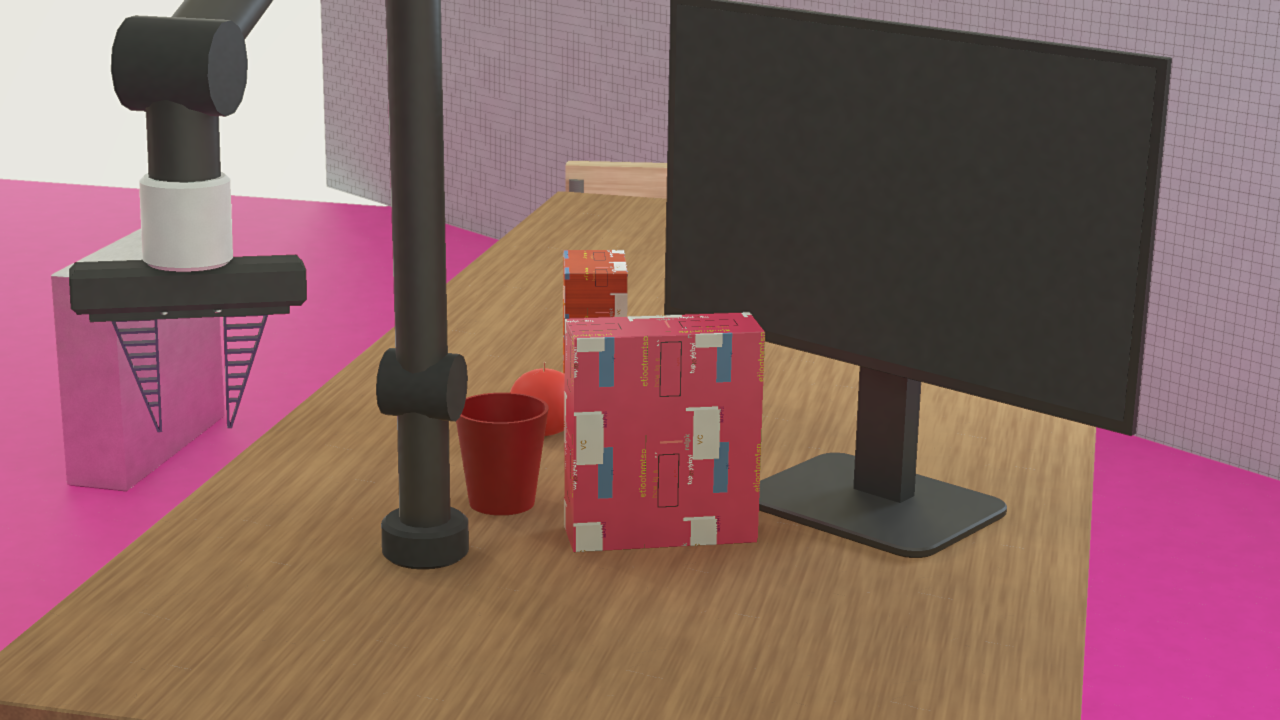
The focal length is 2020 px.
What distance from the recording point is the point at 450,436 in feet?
7.010

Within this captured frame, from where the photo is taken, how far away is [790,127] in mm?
1922

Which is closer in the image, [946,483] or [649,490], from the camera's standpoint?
[649,490]

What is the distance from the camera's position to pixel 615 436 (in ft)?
5.969

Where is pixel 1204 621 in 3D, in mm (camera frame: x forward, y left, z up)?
(3834, -1072, -496)

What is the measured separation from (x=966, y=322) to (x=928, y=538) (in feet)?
0.667

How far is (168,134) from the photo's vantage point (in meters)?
1.261

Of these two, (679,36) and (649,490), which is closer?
(649,490)

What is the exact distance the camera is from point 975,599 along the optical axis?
176.3 cm

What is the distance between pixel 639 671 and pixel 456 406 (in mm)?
311

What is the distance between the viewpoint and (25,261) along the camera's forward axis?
6.164m

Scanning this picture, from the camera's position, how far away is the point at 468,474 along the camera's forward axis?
6.327 feet

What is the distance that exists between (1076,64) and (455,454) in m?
0.759

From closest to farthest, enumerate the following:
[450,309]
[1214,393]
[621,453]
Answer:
[621,453] < [450,309] < [1214,393]

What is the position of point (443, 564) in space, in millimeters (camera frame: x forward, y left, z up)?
(1806, 176, -183)

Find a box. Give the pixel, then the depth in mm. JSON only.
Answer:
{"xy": [662, 430], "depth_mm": 1825}

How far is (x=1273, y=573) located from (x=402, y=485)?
2.714 meters

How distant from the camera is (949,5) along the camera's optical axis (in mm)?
4974
